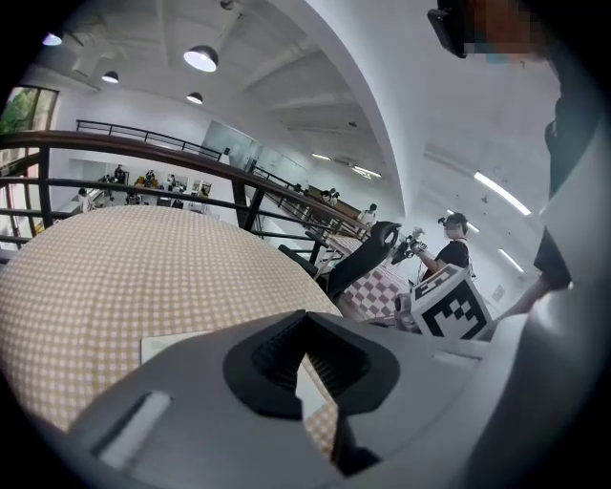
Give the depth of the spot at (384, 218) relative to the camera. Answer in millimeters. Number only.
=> 5862
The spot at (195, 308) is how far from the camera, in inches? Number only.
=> 9.8
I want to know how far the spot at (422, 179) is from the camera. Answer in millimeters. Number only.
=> 3969
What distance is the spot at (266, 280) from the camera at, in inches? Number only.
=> 17.7
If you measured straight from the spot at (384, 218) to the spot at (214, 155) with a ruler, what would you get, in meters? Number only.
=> 8.279
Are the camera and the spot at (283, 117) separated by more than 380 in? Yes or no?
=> No.
